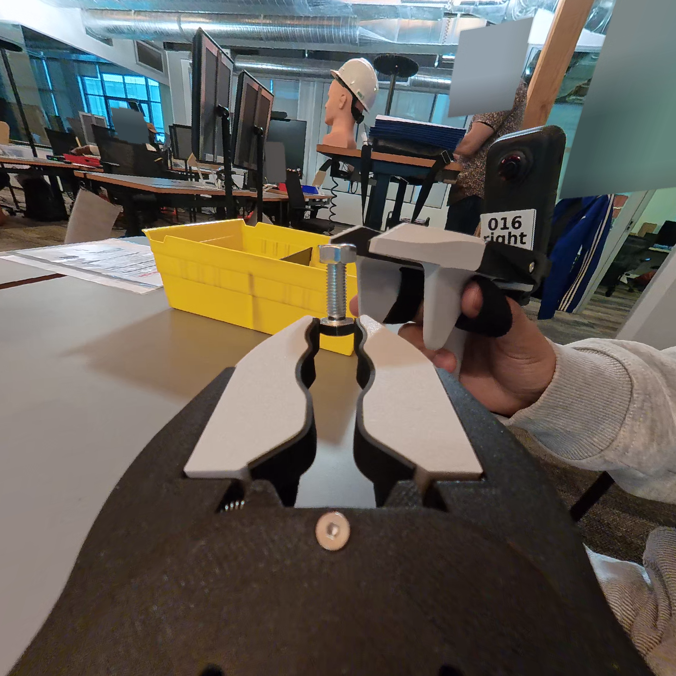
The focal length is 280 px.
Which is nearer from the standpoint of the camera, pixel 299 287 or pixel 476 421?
pixel 476 421

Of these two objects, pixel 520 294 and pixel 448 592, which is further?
pixel 520 294

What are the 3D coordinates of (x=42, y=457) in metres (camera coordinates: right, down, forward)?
(-0.193, 0.078, 0.185)

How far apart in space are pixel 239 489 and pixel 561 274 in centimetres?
213.7

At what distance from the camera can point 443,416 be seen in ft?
0.25

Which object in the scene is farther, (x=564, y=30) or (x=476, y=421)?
(x=564, y=30)

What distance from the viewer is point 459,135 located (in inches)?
52.35

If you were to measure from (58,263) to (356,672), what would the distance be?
2.195ft

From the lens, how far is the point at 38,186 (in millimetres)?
3337

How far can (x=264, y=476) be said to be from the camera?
0.217 ft

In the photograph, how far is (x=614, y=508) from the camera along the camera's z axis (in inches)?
41.15

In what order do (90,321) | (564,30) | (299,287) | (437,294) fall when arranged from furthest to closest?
1. (564,30)
2. (90,321)
3. (299,287)
4. (437,294)

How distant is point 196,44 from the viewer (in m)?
0.77

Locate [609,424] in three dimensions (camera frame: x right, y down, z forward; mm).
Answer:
(196, 63, 205)

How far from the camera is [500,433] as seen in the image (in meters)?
0.07

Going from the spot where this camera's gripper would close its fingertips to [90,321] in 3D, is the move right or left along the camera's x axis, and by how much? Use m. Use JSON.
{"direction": "left", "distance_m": 0.292}

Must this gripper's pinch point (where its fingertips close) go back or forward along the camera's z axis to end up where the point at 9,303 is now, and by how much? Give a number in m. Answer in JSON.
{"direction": "forward", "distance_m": 0.202}

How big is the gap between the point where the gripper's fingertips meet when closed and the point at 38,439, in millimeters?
227

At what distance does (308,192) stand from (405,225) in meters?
4.75

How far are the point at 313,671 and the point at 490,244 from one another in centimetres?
15.4

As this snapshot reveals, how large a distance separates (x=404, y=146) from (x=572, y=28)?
1583 mm

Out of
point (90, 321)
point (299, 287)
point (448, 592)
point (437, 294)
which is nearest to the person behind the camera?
point (448, 592)

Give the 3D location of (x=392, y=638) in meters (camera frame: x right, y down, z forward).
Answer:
(0.007, 0.041, 0.039)

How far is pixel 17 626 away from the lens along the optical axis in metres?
0.12

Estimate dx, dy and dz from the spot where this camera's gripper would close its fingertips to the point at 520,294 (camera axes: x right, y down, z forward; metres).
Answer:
(0.130, -0.021, 0.056)

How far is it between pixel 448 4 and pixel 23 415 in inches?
189.76

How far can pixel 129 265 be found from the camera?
20.50 inches
